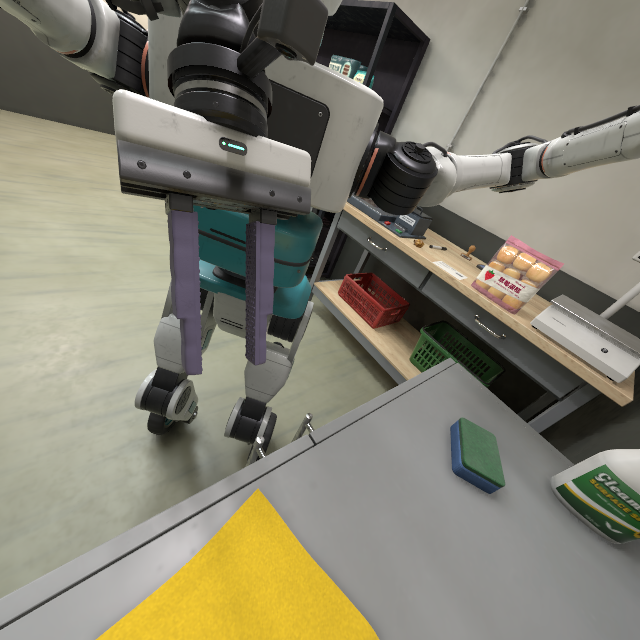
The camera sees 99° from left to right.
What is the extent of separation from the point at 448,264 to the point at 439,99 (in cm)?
118.2

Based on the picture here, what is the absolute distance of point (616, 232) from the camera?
123.2 centimetres

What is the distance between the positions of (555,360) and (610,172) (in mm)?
939

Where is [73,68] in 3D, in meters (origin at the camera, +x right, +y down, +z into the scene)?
(-2.940, -3.000, 3.246)

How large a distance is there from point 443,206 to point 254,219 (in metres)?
1.898

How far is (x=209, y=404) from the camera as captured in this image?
1.272m

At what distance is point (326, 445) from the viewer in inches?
14.91

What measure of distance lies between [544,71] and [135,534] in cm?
218.0

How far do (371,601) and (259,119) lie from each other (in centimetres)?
43.3

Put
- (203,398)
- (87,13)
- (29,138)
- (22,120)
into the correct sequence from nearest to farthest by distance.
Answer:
(87,13) → (203,398) → (29,138) → (22,120)

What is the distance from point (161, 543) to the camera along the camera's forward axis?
249 millimetres

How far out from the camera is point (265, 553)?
0.266 m

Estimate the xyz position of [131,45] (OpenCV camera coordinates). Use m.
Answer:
(-0.275, -0.401, 0.397)

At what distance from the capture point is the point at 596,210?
4.161 ft

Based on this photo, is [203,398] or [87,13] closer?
[87,13]

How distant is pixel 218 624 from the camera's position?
0.222 meters

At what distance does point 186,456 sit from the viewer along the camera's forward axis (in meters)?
1.075

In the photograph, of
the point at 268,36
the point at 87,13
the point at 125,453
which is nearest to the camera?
the point at 268,36

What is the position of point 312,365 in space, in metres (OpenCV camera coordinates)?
(-0.047, 0.283, 1.692)

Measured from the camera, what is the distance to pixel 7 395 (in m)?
1.029

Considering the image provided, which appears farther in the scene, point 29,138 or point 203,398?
point 29,138

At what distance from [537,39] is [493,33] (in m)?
0.243

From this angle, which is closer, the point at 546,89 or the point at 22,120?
the point at 546,89
